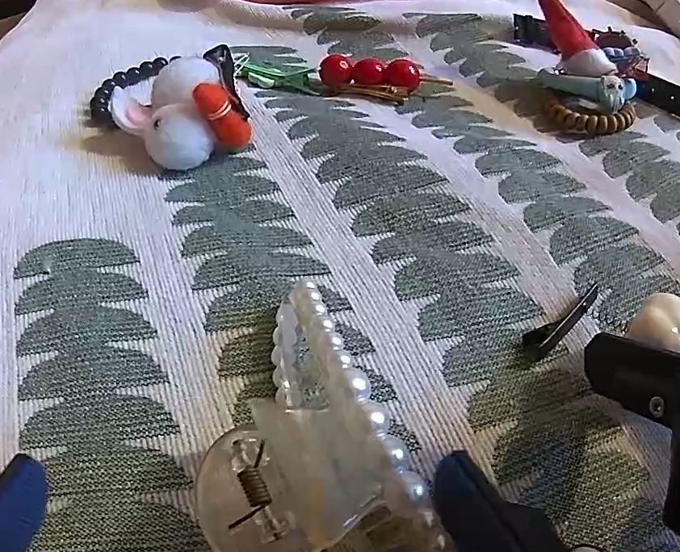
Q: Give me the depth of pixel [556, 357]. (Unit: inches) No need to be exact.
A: 6 in
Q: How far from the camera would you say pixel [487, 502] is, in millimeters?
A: 88 mm
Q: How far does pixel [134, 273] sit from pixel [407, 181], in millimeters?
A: 110 mm
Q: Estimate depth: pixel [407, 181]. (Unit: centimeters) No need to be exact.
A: 20 cm
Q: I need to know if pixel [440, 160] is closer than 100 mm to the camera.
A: no
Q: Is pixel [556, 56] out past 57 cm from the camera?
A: no
